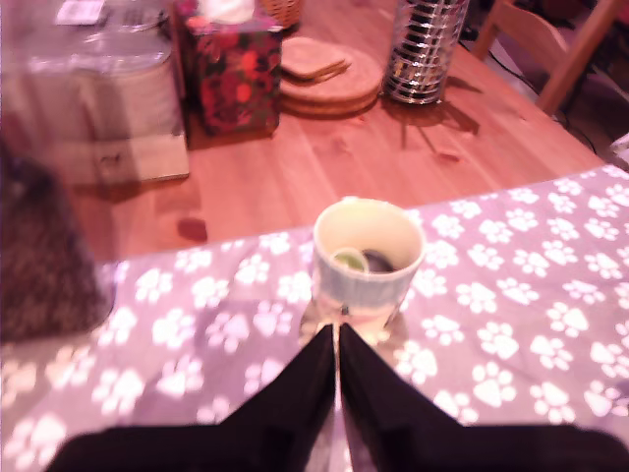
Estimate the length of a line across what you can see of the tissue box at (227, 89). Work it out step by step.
True size ~ 12.1 cm
Edges: (227, 25), (227, 132)
Size in pixels = 132 - 25 = 107 px
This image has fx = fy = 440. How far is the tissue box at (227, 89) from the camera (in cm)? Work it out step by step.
Depth = focal length * true size / size in pixels = 440 * 12.1 / 107 = 49.8 cm
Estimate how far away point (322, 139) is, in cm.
56.2
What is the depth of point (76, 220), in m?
0.289
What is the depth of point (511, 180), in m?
0.524
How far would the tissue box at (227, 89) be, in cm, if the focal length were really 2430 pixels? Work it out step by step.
Depth = focal length * true size / size in pixels = 2430 * 12.1 / 107 = 274.8 cm
